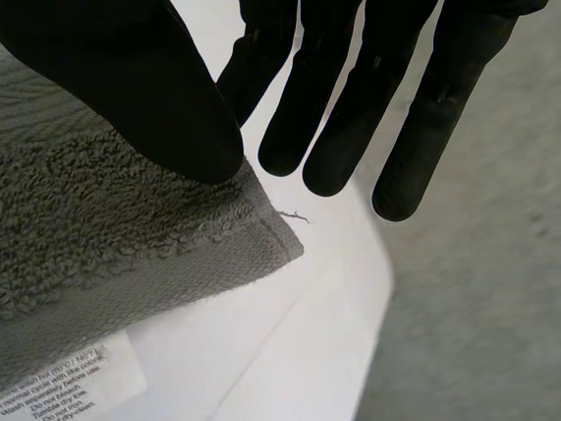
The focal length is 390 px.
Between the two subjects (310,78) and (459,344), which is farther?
(459,344)

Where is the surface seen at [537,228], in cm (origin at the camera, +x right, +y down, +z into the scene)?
(34.6, 2.4, 52.0)

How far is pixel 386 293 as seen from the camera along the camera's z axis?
582 mm

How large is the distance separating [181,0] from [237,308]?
0.278 metres

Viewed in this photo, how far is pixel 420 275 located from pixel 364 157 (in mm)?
207

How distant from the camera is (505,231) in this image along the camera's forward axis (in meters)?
0.538

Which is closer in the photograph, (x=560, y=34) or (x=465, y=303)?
(x=560, y=34)

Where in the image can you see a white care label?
[58,382]

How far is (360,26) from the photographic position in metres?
0.530

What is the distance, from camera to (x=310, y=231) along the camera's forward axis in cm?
41.8

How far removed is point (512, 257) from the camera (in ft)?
1.787

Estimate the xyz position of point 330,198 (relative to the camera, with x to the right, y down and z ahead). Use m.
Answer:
(0.064, -0.016, 0.499)

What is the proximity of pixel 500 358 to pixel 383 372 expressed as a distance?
19.5 cm

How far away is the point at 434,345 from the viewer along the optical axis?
63.9 centimetres

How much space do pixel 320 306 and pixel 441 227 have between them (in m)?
0.274

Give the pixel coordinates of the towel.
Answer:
(83, 230)

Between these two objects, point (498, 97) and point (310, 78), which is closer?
point (310, 78)

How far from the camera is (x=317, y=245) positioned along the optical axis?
42.1cm

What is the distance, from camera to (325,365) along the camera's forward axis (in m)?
0.381
